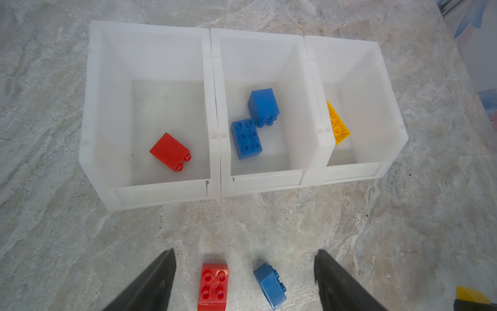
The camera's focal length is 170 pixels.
<question>If the yellow lego at x=337, y=126 were spun around to face directly toward the loose red lego at x=213, y=285, which side of the picture would it be facing, right or left?</question>
<answer>Left.</answer>
<question>Were the photo reflected across its vertical midline, where would the yellow lego at x=337, y=126 end up, left or right?</question>
<answer>Left.</answer>
<question>If you slide a sheet of paper down over the printed photo from its top edge, which of the loose red lego at x=213, y=285 or the yellow lego at x=337, y=126 gets hidden first?</question>
<answer>The yellow lego.</answer>
